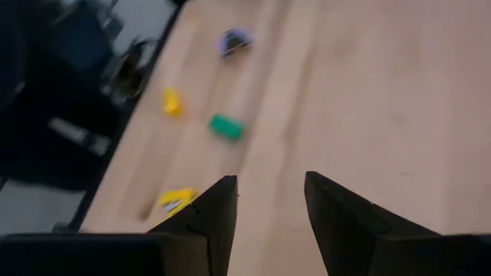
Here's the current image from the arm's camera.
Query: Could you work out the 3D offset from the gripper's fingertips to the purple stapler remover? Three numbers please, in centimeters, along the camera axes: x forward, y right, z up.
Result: 22.6, -2.6, 15.2
